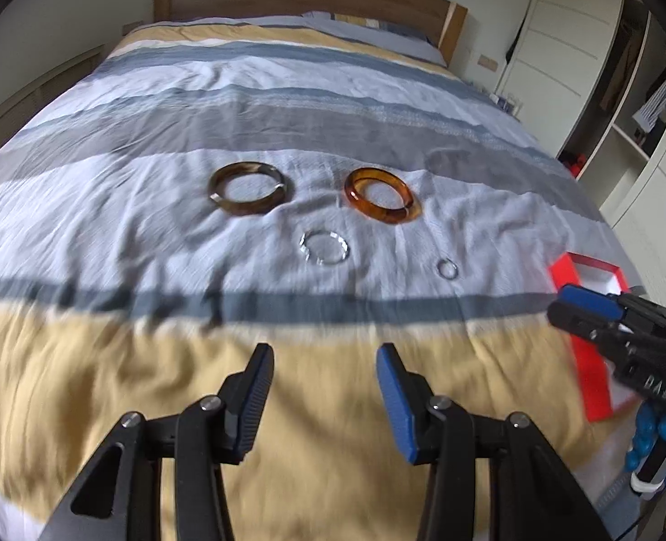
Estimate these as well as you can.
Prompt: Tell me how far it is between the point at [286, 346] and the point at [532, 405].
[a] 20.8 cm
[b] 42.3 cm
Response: [a]

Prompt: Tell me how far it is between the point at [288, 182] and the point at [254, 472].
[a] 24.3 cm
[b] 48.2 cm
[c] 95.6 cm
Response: [a]

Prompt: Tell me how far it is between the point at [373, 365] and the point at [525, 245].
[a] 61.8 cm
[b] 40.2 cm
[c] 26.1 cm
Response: [c]

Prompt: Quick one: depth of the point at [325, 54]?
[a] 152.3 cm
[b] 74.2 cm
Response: [b]

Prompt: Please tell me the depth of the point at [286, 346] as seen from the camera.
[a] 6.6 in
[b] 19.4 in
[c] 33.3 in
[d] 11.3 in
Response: [a]

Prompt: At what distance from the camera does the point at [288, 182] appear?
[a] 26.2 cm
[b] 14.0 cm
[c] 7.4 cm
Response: [a]

